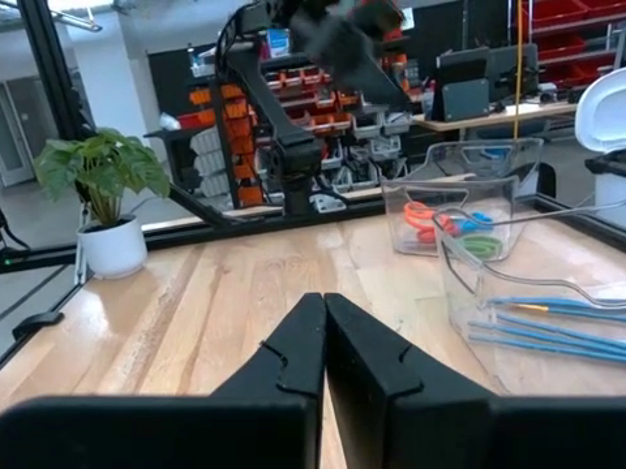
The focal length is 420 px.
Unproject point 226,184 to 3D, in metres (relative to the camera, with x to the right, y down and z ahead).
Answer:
(-0.640, -0.367, 3.058)

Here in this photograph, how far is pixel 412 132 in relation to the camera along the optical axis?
2.473 m

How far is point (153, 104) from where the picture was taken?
485.1 cm

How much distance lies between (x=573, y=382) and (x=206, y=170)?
2936 millimetres

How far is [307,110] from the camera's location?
2.404 meters

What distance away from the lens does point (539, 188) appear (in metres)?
0.753

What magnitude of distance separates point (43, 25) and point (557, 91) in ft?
9.354

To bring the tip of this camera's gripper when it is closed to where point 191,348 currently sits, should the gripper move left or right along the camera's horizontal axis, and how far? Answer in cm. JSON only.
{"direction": "left", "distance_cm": 13.3}

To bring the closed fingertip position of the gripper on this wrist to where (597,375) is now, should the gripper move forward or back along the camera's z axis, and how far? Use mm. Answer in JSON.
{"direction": "forward", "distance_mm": 223}

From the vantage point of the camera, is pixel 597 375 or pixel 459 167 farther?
pixel 459 167

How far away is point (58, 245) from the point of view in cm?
80.7

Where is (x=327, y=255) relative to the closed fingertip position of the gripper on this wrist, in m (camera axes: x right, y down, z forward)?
(0.019, 0.013, 0.520)

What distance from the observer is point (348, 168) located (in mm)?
2474

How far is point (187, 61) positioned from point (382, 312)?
4.937 meters

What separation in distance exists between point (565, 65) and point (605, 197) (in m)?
3.472

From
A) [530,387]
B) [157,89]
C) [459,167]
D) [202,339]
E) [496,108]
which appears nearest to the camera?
[530,387]

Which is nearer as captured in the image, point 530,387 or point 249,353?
point 530,387

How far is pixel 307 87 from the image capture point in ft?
7.751

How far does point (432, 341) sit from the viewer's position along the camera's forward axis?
15.80 inches

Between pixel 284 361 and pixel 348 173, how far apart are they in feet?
7.983

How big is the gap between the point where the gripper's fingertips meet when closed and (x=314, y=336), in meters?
0.031

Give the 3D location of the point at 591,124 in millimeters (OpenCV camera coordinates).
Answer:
(1253, -498, 2000)

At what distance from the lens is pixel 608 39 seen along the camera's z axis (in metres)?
4.513

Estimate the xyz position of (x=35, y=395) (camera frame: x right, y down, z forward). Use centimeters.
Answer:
(-27.4, 15.9, 39.3)

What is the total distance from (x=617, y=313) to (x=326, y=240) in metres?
0.394

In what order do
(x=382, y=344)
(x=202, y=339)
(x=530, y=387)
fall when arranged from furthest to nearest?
1. (x=202, y=339)
2. (x=530, y=387)
3. (x=382, y=344)

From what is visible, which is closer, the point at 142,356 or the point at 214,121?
the point at 142,356
